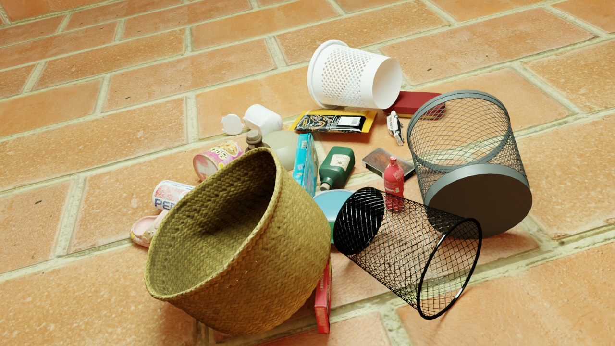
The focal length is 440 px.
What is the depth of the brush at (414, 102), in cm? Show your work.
Edge pixels: (384, 109), (445, 111)
Real size parallel to the image plane ≈ 17.0 cm
Size in pixels = √((445 − 384)² + (111 − 109)²) = 61 px
Depth = focal length × real size ÷ size in pixels = 440 × 17.0 ÷ 61 = 122.6 cm
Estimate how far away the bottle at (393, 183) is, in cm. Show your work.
Edge pixels: (392, 155), (395, 211)
Real size parallel to the image plane ≈ 11.8 cm
Size in pixels = √((395 − 392)² + (211 − 155)²) = 56 px
Depth = focal length × real size ÷ size in pixels = 440 × 11.8 ÷ 56 = 92.7 cm
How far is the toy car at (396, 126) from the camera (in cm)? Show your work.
Edge pixels: (392, 110), (399, 145)
Real size parallel to the image plane ≈ 9.6 cm
Size in pixels = √((399 − 392)² + (145 − 110)²) = 36 px
Depth = focal length × real size ÷ size in pixels = 440 × 9.6 ÷ 36 = 117.3 cm
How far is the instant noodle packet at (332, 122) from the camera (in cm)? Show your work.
Edge pixels: (293, 122), (373, 122)
Real size parallel to the image plane ≈ 22.4 cm
Size in pixels = 373 − 293 = 80 px
Depth = focal length × real size ÷ size in pixels = 440 × 22.4 ÷ 80 = 123.2 cm
